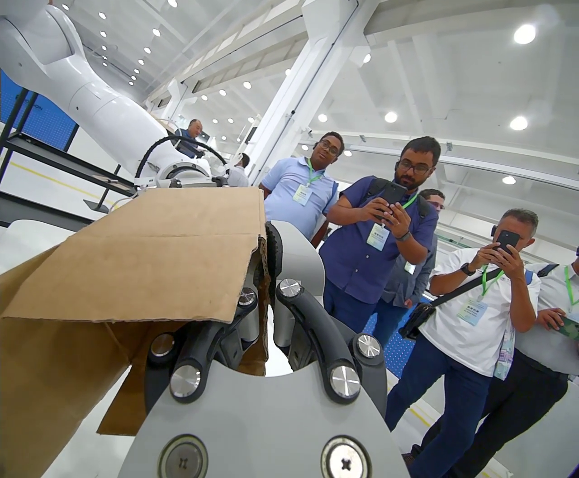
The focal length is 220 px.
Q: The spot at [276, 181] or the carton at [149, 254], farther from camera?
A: The spot at [276, 181].
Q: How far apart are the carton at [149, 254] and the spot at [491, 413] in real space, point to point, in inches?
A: Approx. 76.0 in.
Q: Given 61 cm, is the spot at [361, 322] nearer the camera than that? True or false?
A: False.
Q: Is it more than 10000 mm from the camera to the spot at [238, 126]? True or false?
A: False.
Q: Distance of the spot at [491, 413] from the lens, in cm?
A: Approx. 108.8 cm.
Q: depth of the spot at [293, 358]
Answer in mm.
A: Approx. 91 mm.
